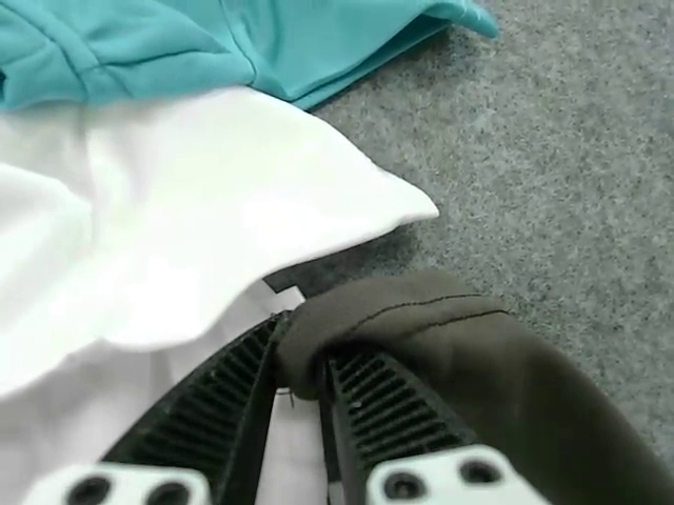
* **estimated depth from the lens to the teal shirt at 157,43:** 13.2 centimetres.
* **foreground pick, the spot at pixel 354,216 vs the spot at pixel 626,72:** The spot at pixel 354,216.
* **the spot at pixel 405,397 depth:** 9.7 centimetres.
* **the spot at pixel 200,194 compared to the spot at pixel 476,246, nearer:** The spot at pixel 200,194.
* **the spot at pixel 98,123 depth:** 13.1 centimetres.
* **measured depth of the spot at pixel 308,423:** 12.8 centimetres.
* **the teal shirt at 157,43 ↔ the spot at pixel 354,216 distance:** 7.2 centimetres.
